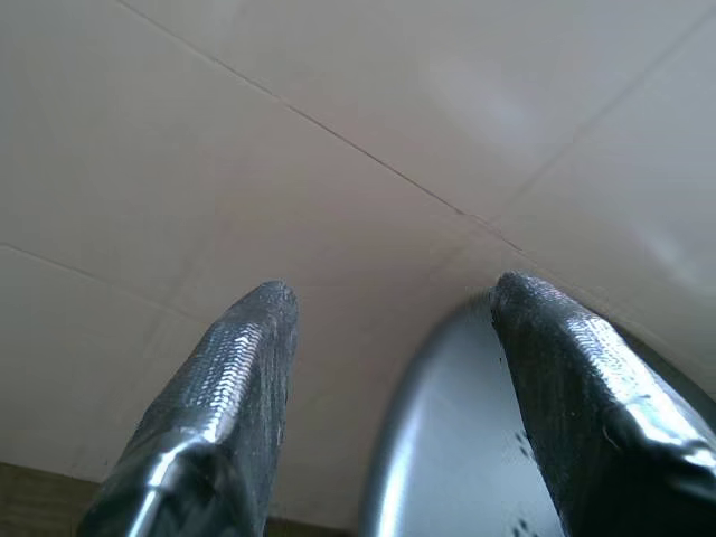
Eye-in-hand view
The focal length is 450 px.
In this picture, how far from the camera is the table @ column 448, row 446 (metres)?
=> 0.20m
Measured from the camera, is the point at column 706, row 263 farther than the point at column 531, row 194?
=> Yes
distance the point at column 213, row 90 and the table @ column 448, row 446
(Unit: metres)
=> 0.29m
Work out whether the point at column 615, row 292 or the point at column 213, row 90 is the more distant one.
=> The point at column 615, row 292
